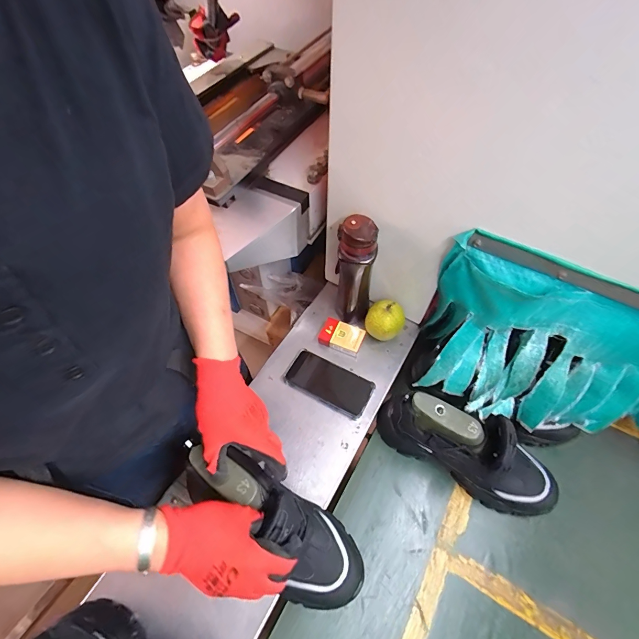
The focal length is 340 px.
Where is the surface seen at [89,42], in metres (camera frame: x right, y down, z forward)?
(-0.128, -0.154, 0.190)

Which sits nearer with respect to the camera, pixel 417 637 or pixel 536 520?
pixel 417 637

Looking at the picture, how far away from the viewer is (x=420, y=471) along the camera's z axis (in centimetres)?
63.7

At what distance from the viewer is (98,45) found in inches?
7.64

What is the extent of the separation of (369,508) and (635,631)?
0.428 meters

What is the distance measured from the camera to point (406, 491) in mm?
615

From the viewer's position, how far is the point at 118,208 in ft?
0.753

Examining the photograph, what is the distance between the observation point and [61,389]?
0.785 feet

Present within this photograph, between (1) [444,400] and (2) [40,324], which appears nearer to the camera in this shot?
(2) [40,324]

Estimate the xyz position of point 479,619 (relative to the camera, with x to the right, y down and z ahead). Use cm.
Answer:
(24.3, 45.5, 51.9)

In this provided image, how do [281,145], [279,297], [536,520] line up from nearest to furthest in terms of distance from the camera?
[536,520], [281,145], [279,297]

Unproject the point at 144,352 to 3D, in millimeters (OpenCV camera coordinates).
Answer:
(-155, 29, 302)

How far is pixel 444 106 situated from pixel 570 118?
105mm

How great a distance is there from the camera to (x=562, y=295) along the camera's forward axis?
1.640 feet

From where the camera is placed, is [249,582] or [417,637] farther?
[417,637]

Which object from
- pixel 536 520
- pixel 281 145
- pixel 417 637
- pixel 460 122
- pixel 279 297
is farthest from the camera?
pixel 279 297

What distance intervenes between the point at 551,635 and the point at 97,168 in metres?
0.805

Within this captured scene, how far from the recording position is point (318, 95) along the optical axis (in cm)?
70.2

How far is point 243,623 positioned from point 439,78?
708 millimetres

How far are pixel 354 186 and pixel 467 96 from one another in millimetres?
268

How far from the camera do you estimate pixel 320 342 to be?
2.353ft

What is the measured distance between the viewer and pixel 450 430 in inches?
20.67

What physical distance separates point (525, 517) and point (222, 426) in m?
0.552
